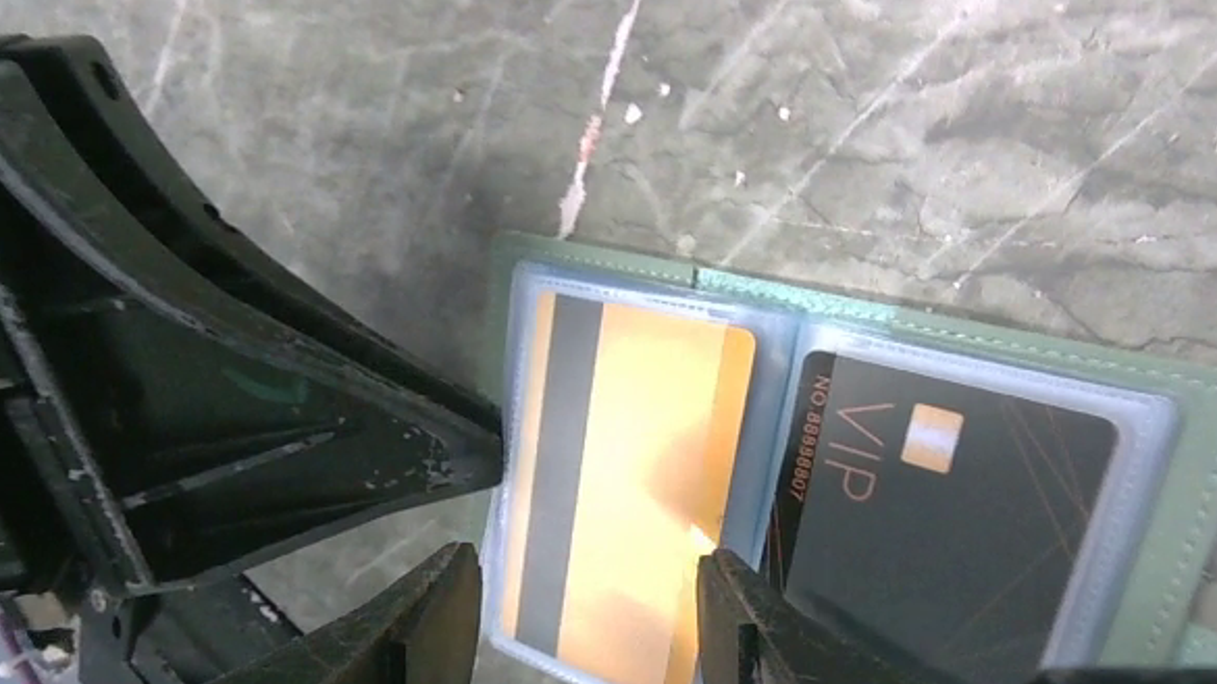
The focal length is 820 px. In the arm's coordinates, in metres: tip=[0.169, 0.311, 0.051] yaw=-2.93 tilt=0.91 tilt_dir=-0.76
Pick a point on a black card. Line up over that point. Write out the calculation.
Black card: at (933, 500)
Going straight down, the gripper lands at: (690, 522)
Offset right in the picture ≈ 0.048 m
Offset up in the picture ≈ 0.011 m
Picture right, in the arm's axes = (cos(yaw), sin(yaw)) = (cos(-2.93), sin(-2.93)) = (-0.978, -0.210)
Picture up, in the arm's axes = (-sin(yaw), cos(yaw)) = (0.210, -0.978)
Move = offset right × picture right + offset up × picture up = 0.048 × (-0.978, -0.210) + 0.011 × (0.210, -0.978) = (-0.045, -0.021) m
New position = tip + move = (0.169, 0.311) + (-0.045, -0.021) = (0.124, 0.290) m
Distance to move = √((-0.045)² + (-0.021)²) = 0.050 m
Lined up before moving (within 0.02 m)? 0.050 ≥ 0.02, so no
